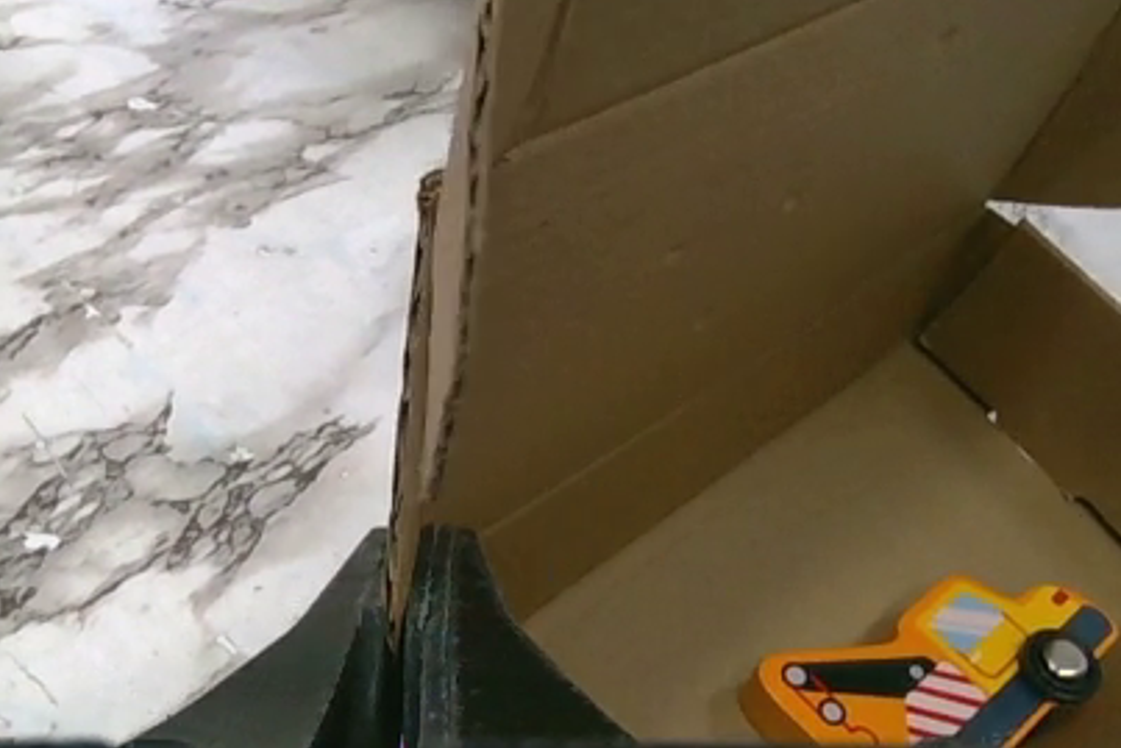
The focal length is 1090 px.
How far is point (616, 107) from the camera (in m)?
0.115
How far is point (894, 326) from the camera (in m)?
0.281
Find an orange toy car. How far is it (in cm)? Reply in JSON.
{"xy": [974, 665], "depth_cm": 23.3}
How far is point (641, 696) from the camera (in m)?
0.243
